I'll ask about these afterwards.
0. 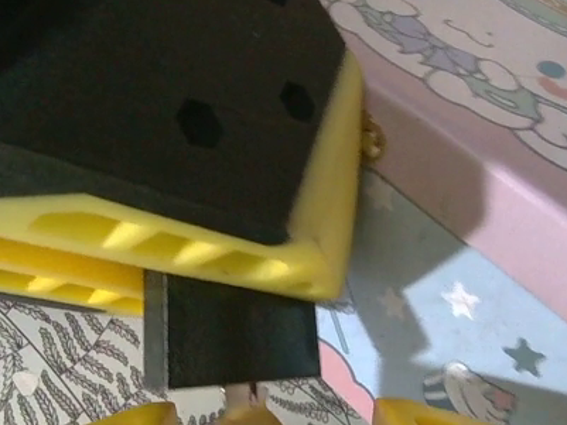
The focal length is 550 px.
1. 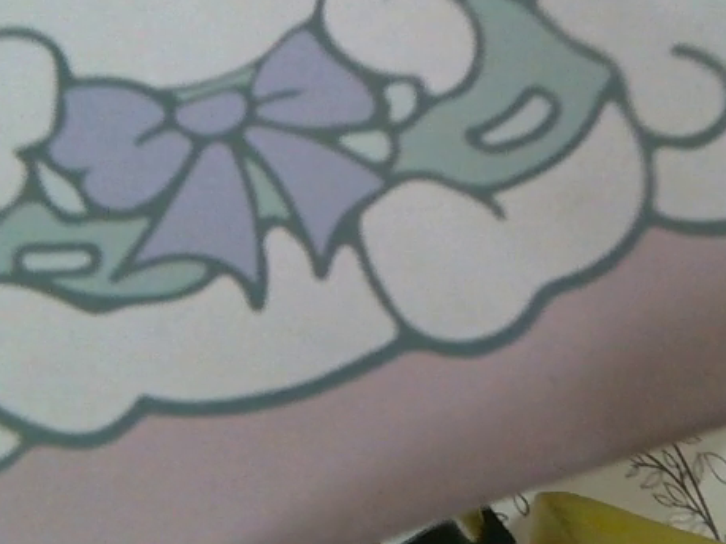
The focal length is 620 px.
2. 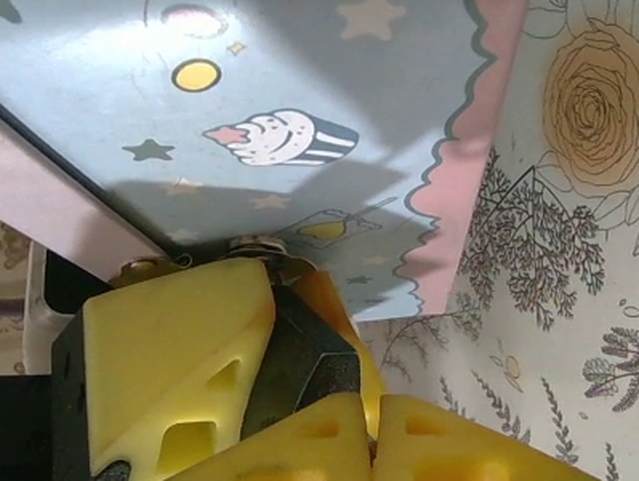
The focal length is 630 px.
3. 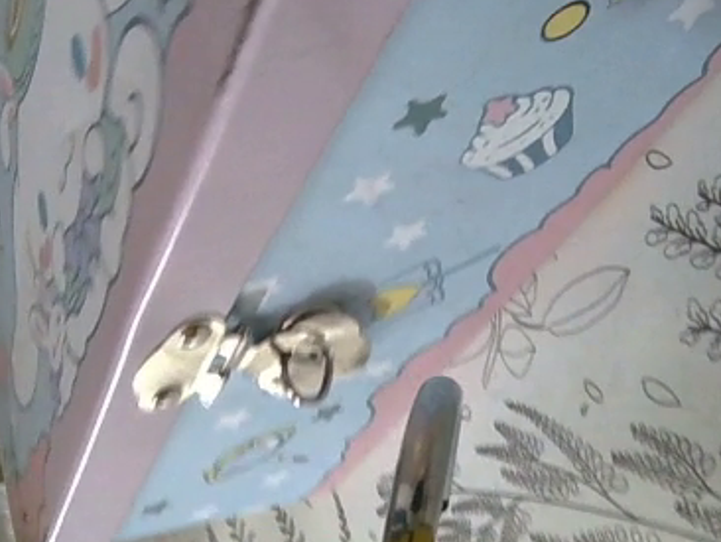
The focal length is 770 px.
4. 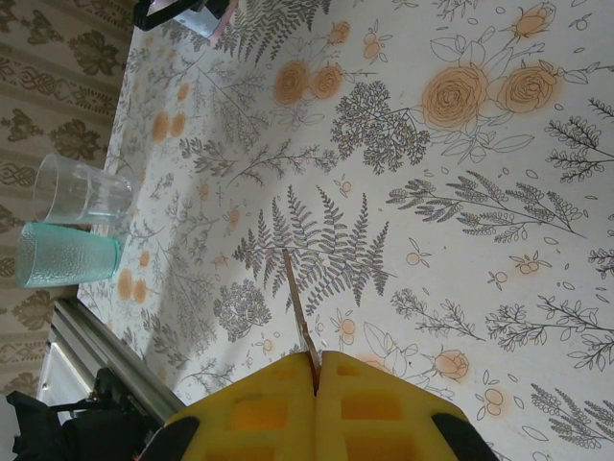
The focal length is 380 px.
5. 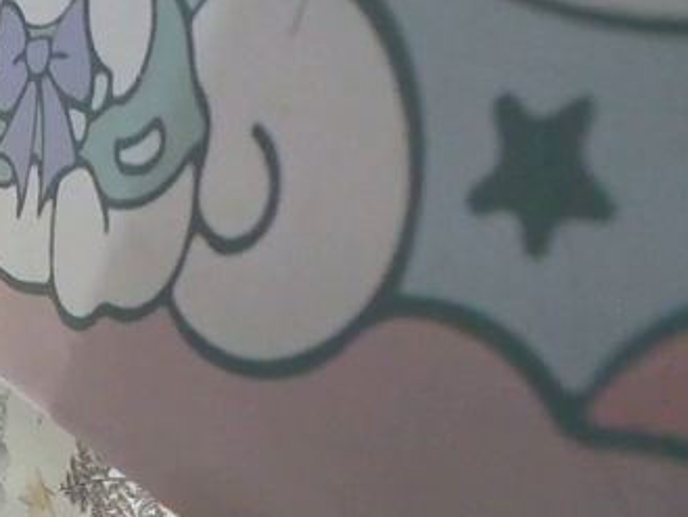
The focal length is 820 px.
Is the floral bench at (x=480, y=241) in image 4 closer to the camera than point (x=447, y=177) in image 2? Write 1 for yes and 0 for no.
0

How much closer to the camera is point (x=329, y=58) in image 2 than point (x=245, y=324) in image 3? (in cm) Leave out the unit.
4.3

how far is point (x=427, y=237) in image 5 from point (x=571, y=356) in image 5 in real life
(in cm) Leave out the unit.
0.7

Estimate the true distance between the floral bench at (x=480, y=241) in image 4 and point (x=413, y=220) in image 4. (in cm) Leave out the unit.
4.3

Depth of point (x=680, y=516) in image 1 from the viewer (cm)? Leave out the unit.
10.1

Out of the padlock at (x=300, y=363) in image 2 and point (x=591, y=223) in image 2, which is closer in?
padlock at (x=300, y=363) in image 2

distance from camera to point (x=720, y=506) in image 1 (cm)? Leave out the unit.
10.1

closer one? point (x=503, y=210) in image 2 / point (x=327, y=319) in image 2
point (x=327, y=319) in image 2

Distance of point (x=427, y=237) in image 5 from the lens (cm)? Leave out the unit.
3.5

